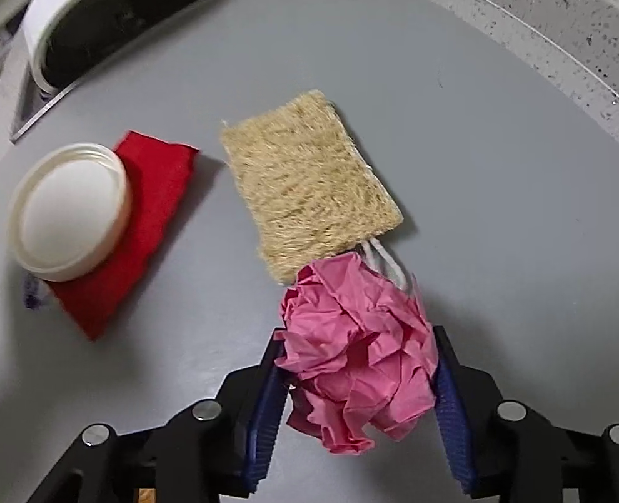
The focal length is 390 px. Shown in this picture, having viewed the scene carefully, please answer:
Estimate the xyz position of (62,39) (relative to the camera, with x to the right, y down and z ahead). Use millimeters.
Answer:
(-298, -240, 330)

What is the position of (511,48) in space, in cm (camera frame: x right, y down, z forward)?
(13.7, -14.3, 21.4)

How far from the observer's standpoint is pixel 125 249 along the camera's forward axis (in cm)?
20.8

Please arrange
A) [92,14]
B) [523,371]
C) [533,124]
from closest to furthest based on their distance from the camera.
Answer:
[523,371] < [533,124] < [92,14]

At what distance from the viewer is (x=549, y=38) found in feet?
0.68

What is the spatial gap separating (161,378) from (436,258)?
0.491ft

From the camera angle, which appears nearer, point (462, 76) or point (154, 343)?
point (154, 343)

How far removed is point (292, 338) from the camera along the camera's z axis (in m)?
0.10

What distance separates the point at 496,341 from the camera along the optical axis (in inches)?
5.92

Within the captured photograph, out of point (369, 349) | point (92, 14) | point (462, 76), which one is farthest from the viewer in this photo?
point (92, 14)

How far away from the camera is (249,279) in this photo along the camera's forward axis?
190 mm

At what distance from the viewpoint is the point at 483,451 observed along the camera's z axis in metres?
0.06

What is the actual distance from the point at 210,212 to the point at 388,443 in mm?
151

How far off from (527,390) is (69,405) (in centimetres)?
24.7

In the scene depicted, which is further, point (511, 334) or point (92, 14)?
point (92, 14)

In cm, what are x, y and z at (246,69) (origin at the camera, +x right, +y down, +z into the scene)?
(-4.9, -13.2, 25.7)

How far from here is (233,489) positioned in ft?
0.21

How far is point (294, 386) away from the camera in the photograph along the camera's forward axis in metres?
0.10

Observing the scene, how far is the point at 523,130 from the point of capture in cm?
18.7

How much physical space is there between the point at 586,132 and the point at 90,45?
0.50 m

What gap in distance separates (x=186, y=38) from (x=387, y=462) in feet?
1.16

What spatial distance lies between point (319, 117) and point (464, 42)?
12.7cm

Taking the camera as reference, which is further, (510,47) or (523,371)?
(510,47)
